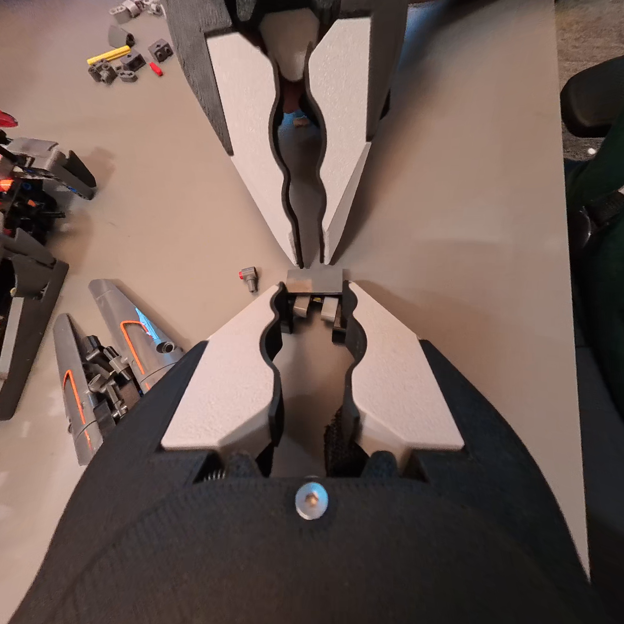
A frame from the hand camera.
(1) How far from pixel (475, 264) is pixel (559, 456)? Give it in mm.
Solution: 104 millimeters.
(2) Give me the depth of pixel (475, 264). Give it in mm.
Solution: 159 millimeters.
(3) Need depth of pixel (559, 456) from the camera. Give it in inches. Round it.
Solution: 5 inches.
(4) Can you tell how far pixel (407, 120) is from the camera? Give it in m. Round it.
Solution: 0.19 meters.
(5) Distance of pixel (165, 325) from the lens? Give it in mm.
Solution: 169 millimeters.
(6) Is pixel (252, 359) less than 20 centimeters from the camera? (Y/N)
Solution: Y.
